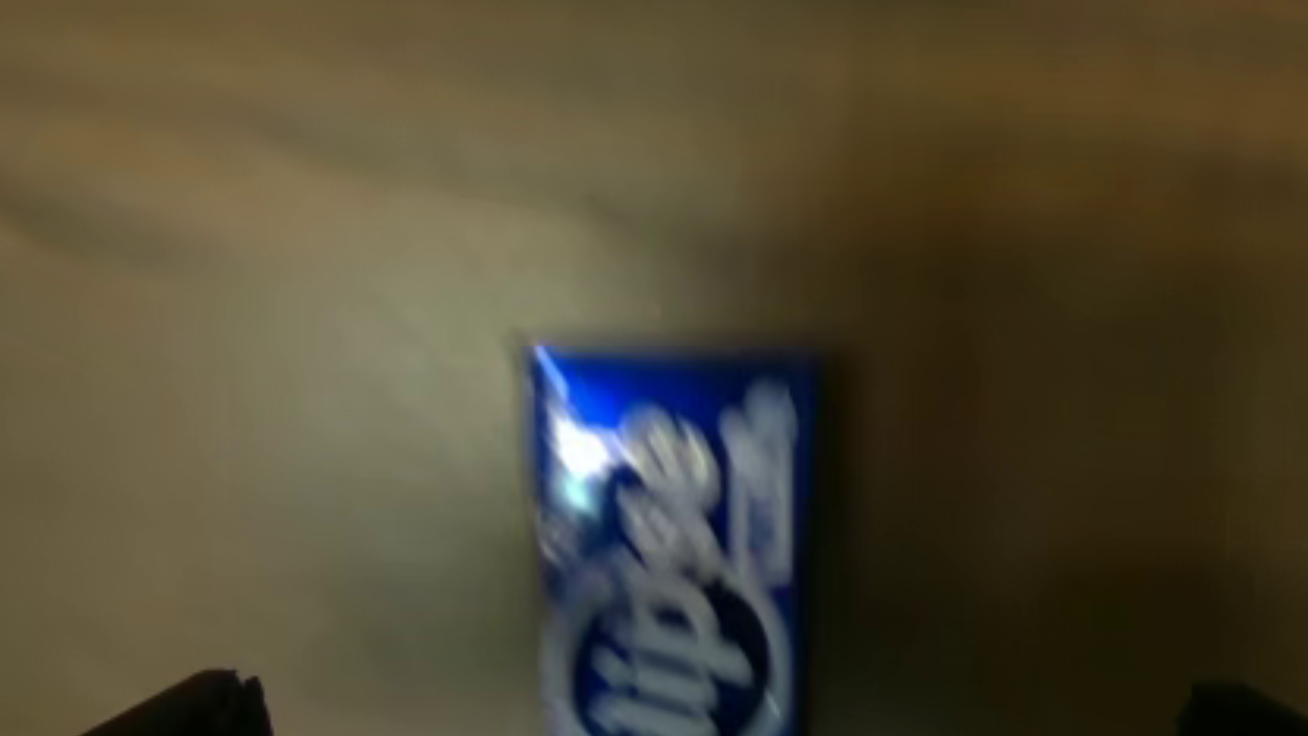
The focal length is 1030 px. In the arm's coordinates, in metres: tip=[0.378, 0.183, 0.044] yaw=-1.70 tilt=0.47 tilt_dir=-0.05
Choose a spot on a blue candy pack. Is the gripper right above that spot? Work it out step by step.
Blue candy pack: at (671, 438)
Spot straight below the gripper: (747, 606)
Offset right in the image ≈ -0.011 m
Offset up in the image ≈ 0.021 m
Image right, in the arm's axes = (cos(yaw), sin(yaw)) = (cos(-1.70), sin(-1.70)) = (-0.129, -0.992)
Image up, in the arm's axes = (-sin(yaw), cos(yaw)) = (0.992, -0.129)
Move = offset right · image right + offset up · image up = -0.011 · (-0.129, -0.992) + 0.021 · (0.992, -0.129) = (0.022, 0.008) m
New position = tip + move = (0.378, 0.183) + (0.022, 0.008) = (0.400, 0.191) m
Distance to move = √(0.022² + 0.008²) = 0.023 m
Lined up (within 0.02 m)? 0.023 ≥ 0.02, so no
